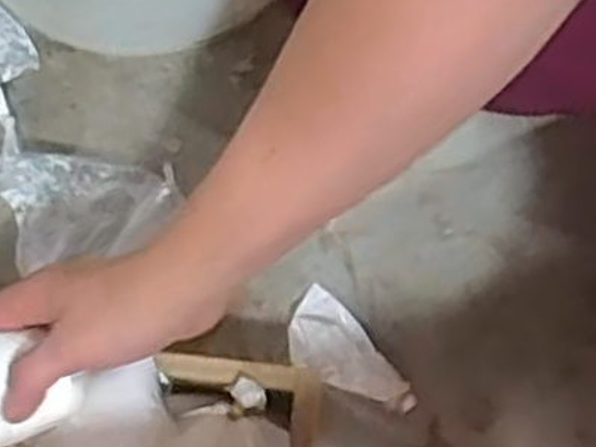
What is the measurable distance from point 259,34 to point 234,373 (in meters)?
0.26

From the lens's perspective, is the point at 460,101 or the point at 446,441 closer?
the point at 460,101

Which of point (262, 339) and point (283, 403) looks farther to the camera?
point (262, 339)

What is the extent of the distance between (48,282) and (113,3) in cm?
22.1

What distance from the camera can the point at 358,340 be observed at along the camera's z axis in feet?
2.09

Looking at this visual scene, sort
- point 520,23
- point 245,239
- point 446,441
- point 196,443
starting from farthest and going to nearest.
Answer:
1. point 446,441
2. point 196,443
3. point 245,239
4. point 520,23

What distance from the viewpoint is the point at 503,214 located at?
0.68 meters

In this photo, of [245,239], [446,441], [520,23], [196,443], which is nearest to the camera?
[520,23]

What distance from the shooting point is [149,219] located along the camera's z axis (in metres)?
0.63

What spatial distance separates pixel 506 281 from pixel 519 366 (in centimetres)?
5.5

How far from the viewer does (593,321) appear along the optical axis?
2.153ft

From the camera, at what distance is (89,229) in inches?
26.56

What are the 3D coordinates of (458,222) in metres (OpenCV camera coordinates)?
(0.106, -0.001, 0.682)

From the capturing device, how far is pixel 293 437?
1.818 feet

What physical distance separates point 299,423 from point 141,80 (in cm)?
28.2

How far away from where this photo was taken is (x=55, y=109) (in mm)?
708

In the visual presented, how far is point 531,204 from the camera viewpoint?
26.54 inches

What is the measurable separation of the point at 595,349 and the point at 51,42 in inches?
16.49

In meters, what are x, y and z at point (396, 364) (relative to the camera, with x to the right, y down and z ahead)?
(0.062, 0.089, 0.654)

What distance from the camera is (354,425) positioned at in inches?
25.18

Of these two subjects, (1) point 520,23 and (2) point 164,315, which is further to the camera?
(2) point 164,315

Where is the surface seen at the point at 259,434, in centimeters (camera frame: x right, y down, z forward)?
(-2.0, 11.1, 54.3)

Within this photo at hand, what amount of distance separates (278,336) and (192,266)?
0.22 meters
